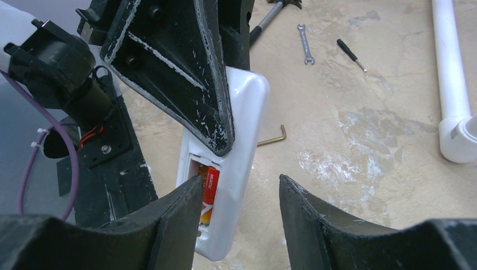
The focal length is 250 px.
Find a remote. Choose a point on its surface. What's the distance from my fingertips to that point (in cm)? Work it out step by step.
Where the fingertips would meet: at (239, 181), depth ~ 14.8 cm
Remote: at (243, 135), depth ~ 13.7 cm
Forward = object depth - fingertip depth = 13.7 - 14.8 = -1.1 cm
Right of the fingertips ~ 0.2 cm
Down from the fingertips ~ -2.8 cm
Total distance = sqrt(forward**2 + right**2 + down**2) = sqrt((-1.1)**2 + 0.2**2 + (-2.8)**2) = 3.0 cm
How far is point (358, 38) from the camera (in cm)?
40.3
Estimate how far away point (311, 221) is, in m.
0.078
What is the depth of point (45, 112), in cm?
30.4
